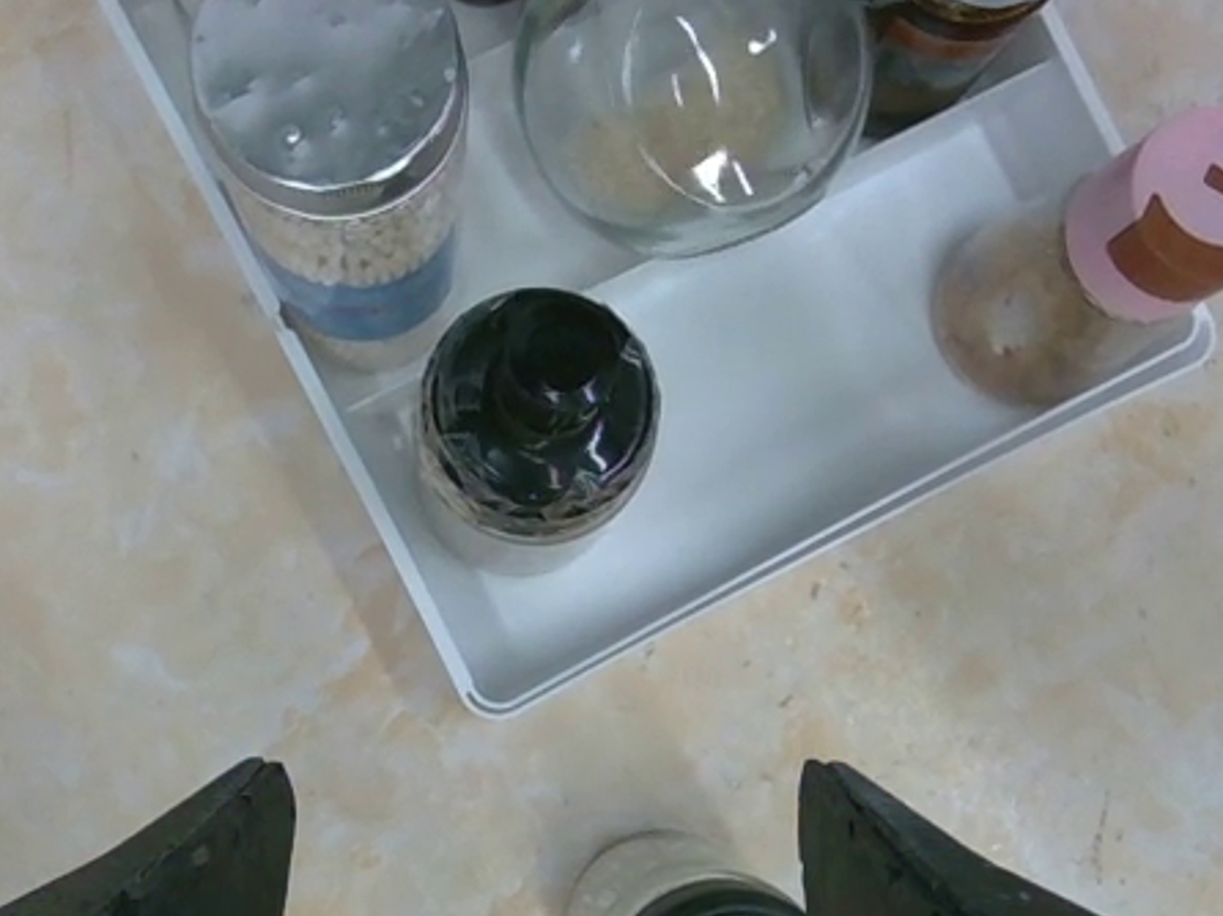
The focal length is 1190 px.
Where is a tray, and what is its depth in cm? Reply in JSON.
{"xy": [824, 426], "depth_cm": 40.8}
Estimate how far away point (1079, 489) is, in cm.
41.7
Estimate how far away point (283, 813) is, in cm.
14.2
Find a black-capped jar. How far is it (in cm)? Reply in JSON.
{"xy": [541, 385], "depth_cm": 27.5}
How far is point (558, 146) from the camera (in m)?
0.343
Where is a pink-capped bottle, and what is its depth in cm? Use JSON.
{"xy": [1073, 278], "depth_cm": 33.7}
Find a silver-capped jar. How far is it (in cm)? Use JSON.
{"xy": [322, 50], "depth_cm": 24.4}
